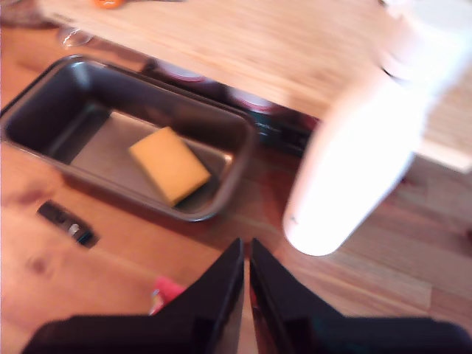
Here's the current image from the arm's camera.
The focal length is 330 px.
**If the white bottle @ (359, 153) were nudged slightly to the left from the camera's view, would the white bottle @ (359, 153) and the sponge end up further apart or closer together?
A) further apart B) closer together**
B)

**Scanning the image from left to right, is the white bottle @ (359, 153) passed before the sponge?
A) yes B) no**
B)

